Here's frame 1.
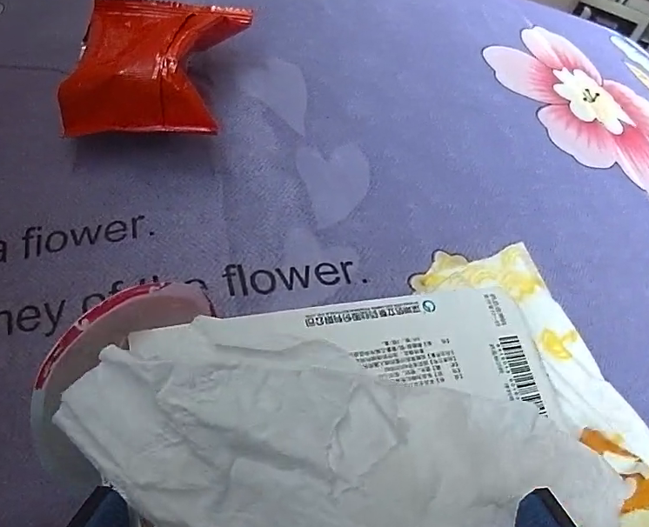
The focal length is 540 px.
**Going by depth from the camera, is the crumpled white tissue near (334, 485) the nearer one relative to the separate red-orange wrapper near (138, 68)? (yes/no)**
yes

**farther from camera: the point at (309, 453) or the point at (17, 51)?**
the point at (17, 51)

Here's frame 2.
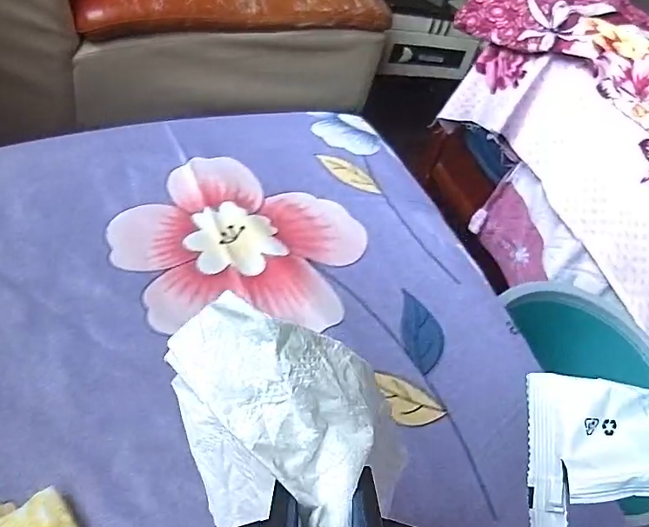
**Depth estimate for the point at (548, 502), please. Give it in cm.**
about 17.5 cm

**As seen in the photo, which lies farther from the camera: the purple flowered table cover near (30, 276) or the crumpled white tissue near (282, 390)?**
the purple flowered table cover

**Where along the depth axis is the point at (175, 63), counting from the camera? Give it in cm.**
about 94.2 cm

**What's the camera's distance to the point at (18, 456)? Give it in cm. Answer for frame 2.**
about 21.5 cm

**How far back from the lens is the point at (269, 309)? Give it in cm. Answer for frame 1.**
about 18.7 cm

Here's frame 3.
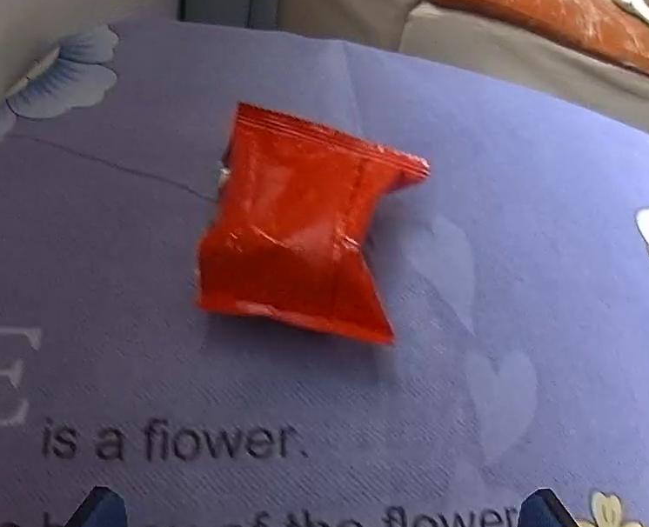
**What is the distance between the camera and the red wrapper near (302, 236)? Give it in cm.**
about 17.1 cm

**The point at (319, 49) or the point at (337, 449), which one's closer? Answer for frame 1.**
the point at (337, 449)

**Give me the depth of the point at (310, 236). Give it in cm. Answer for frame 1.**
about 20.9 cm

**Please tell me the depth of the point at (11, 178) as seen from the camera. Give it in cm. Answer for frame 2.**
about 34.0 cm

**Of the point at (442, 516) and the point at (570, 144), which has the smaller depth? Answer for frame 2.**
the point at (442, 516)

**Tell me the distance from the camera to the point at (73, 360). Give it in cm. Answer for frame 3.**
about 16.8 cm

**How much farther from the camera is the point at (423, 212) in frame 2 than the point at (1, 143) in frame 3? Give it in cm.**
17.3 cm

